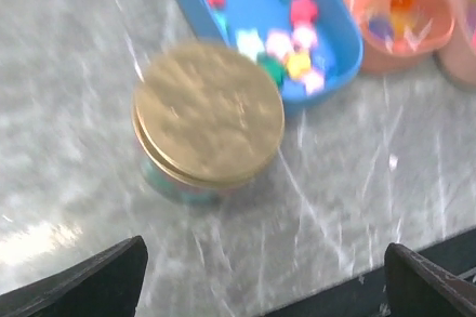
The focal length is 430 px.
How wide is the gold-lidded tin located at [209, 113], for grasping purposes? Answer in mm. 84 mm
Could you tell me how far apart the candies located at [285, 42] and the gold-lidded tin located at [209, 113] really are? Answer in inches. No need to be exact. 5 in
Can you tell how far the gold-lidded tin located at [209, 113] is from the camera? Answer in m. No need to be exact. 0.23 m
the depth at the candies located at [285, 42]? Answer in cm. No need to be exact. 32 cm
